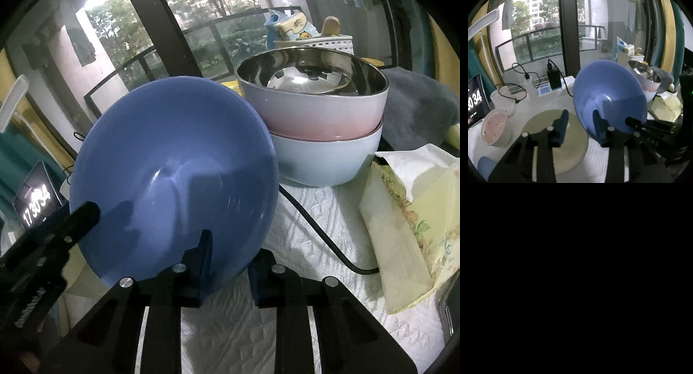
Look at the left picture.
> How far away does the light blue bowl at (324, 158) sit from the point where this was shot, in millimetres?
95 mm.
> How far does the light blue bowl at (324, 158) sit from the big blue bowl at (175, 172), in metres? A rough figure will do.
0.14 m.
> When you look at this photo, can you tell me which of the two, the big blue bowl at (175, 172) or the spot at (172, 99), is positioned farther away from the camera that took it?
The big blue bowl at (175, 172).
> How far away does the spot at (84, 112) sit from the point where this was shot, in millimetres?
1336 mm.
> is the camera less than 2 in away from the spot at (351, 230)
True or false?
False.
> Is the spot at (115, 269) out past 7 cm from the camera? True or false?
True.
